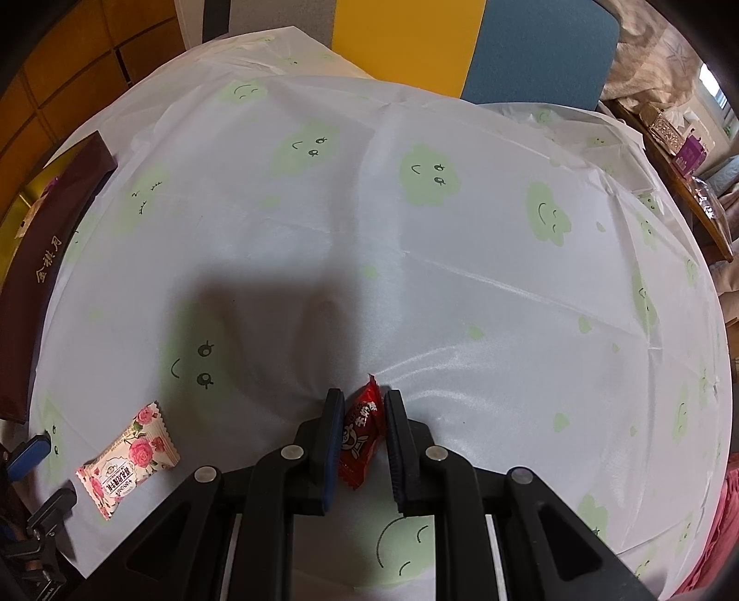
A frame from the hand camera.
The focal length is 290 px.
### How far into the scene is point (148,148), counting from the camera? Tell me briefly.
Roughly 17.7 cm from the viewpoint.

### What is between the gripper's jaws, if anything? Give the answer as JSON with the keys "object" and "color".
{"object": "small wrapped candy or snack", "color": "red"}

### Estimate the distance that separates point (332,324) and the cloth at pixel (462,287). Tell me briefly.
Somewhere around 7.2 cm.

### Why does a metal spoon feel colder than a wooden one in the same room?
Metal conducts heat away from your hand faster than wood does, so it feels colder even at the same temperature.

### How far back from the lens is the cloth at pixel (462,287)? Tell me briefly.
14.6 cm.

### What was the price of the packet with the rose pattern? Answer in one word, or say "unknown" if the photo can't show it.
Unknown

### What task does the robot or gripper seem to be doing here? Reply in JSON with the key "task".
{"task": "picking up or placing a small wrapped snack on a covered table"}

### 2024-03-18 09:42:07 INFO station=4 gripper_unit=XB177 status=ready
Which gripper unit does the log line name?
The log line names gripper unit XB177.

